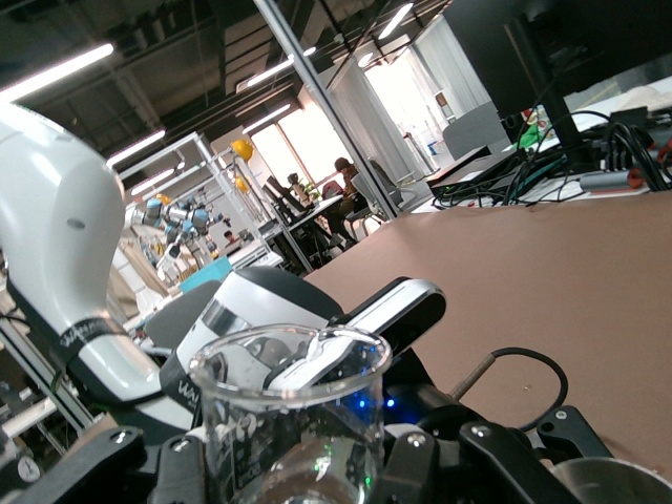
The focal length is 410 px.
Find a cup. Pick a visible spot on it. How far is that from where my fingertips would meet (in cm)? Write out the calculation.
Where the fingertips would meet: at (311, 401), depth ≈ 16.4 cm
Cup: at (292, 393), depth ≈ 10.1 cm
Forward = object depth - fingertip depth = 10.1 - 16.4 = -6.3 cm
Right of the fingertips ≈ -0.1 cm
Down from the fingertips ≈ -2.5 cm
Straight-line distance = √(forward² + right² + down²) = √((-6.3)² + (-0.1)² + (-2.5)²) = 6.8 cm
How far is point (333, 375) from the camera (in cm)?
13.7
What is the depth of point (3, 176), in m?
0.354
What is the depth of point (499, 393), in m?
0.384
